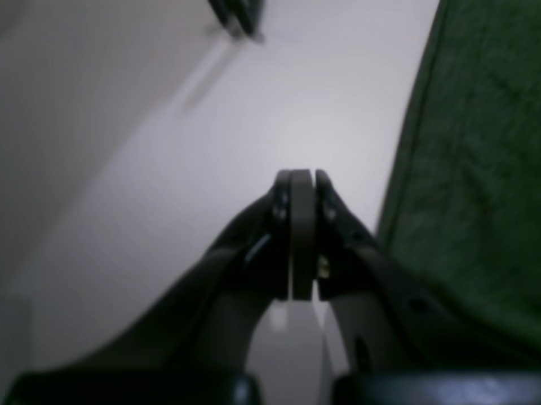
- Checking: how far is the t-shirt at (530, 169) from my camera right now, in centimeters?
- 13 cm
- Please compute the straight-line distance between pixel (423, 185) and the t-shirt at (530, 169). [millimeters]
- 48 mm
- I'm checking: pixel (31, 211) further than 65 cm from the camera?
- no
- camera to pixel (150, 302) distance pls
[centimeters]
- 20 cm
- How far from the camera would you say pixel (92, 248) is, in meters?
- 0.23 m
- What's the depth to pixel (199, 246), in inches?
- 8 in
